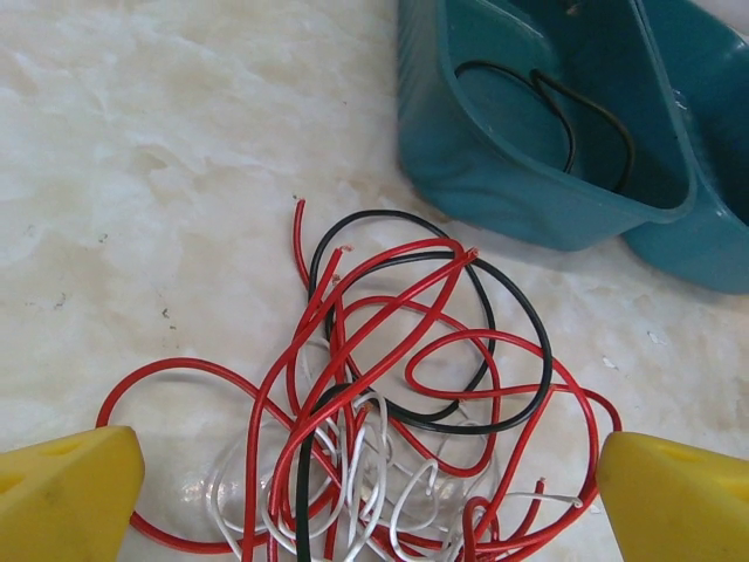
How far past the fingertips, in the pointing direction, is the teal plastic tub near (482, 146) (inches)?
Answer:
5.2in.
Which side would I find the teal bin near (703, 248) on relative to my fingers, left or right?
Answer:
Right.
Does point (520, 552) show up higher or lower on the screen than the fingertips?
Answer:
Lower.
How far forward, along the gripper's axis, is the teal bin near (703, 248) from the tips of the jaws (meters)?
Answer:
0.188m.
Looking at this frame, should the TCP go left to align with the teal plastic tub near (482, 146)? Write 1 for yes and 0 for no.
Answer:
0
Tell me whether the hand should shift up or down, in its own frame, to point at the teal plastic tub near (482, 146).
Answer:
Up.
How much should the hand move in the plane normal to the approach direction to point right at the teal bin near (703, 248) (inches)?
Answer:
Right by 7.9in / down by 1.1in.
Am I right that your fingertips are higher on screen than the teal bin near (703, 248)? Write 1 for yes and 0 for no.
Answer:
0.
